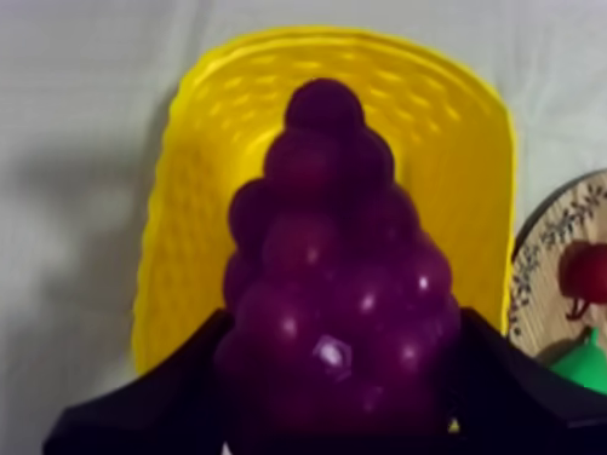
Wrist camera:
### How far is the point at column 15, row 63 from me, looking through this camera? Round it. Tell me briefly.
The camera is separated from the point at column 15, row 63 by 35 cm.

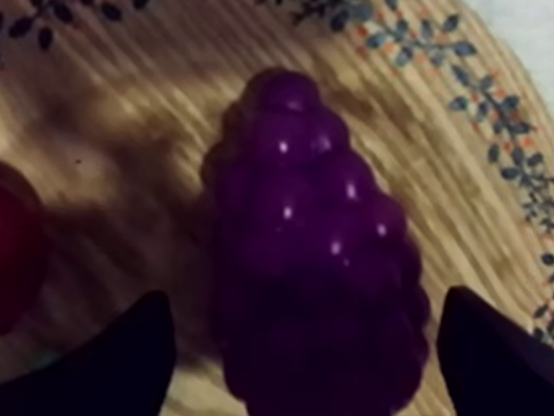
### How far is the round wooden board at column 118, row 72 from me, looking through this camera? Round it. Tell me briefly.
The camera is separated from the round wooden board at column 118, row 72 by 16 cm.

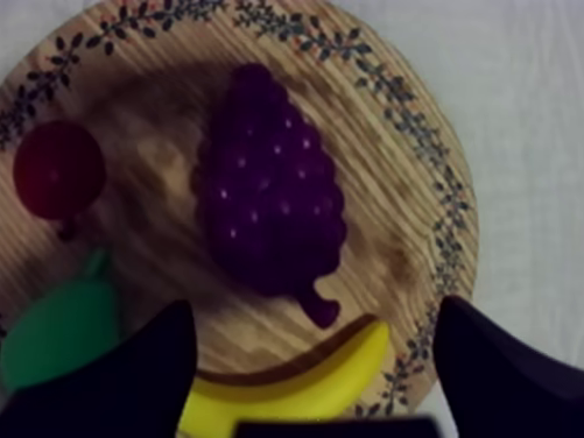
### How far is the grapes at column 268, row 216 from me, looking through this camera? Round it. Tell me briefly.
The camera is separated from the grapes at column 268, row 216 by 21 cm.

